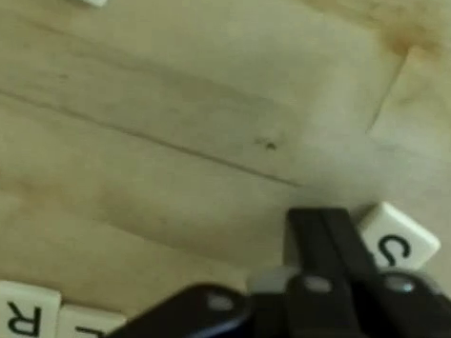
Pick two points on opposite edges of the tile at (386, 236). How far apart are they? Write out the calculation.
True size ≈ 2.3 cm
Edge pixels: (356, 215), (426, 264)
Size in pixels = √((426 − 356)² + (264 − 215)²) = 85 px
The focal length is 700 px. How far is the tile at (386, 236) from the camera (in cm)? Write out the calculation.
Depth = focal length × true size ÷ size in pixels = 700 × 2.3 ÷ 85 = 18.9 cm
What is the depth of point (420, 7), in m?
0.148
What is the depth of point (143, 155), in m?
0.171
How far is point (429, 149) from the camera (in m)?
0.164
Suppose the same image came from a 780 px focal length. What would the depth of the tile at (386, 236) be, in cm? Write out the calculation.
Depth = focal length × true size ÷ size in pixels = 780 × 2.3 ÷ 85 = 21.1 cm
